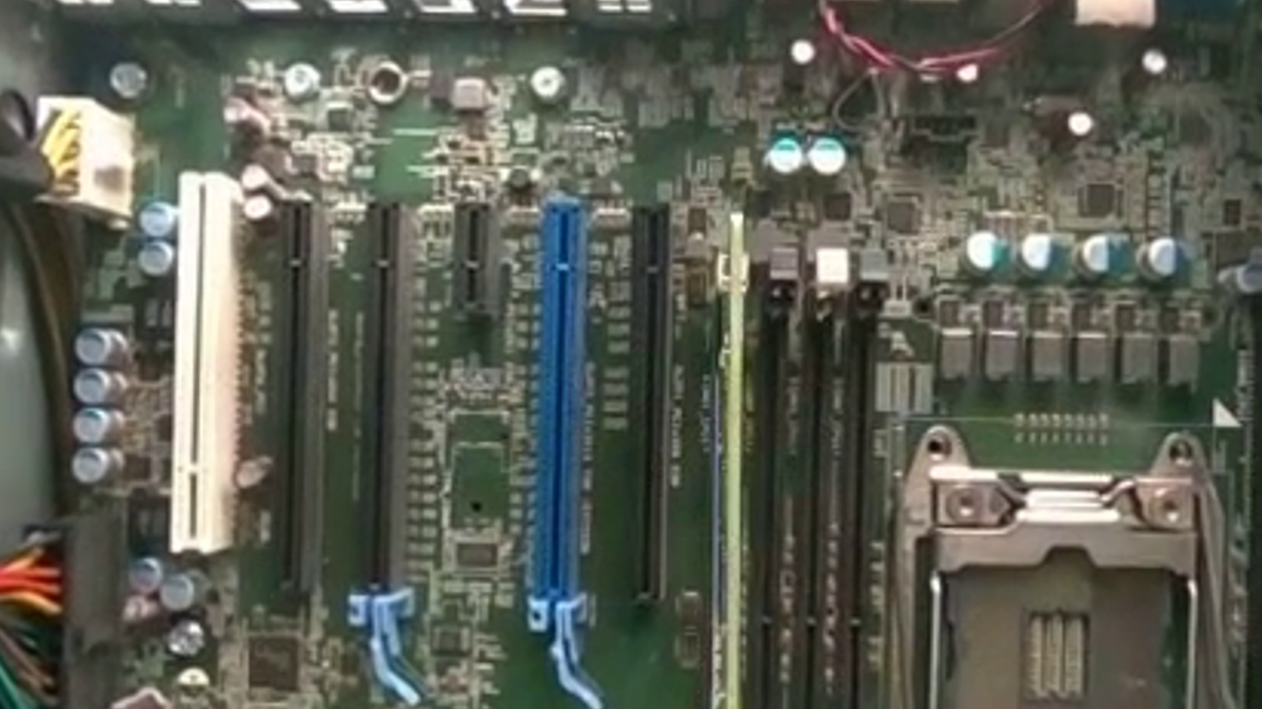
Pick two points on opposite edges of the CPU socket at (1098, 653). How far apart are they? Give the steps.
True span: about 7.7 cm
Opposite edges: (888, 648), (1219, 656)
Span in the image = sqrt((1219 - 888)^2 + (656 - 648)^2) = 331 px
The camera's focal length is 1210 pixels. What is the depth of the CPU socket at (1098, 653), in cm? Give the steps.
Distance from the camera = focal length * true span / span in the image = 1210 * 7.7 / 331 = 28.1 cm
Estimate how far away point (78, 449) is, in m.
0.28
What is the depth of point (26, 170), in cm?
24.0
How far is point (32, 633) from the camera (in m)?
0.26
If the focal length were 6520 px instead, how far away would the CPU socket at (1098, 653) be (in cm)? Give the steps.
Distance from the camera = focal length * true span / span in the image = 6520 * 7.7 / 331 = 151.7 cm
